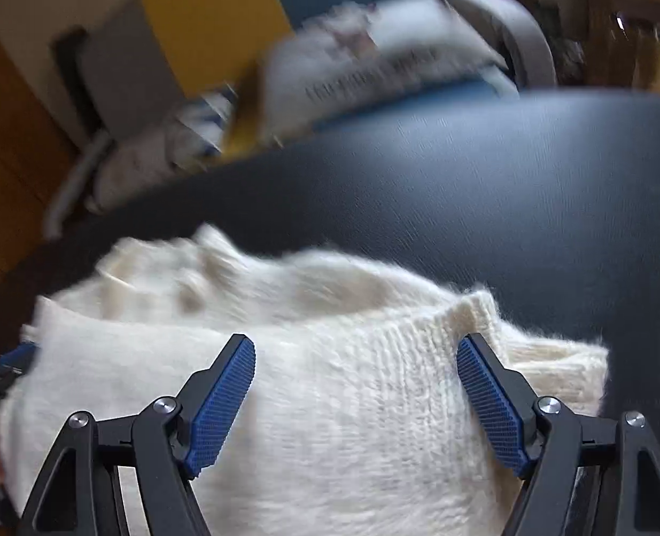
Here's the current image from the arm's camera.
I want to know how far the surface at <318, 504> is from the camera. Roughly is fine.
9 centimeters
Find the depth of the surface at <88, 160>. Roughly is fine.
85 centimeters
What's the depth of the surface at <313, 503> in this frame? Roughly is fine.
9 centimeters
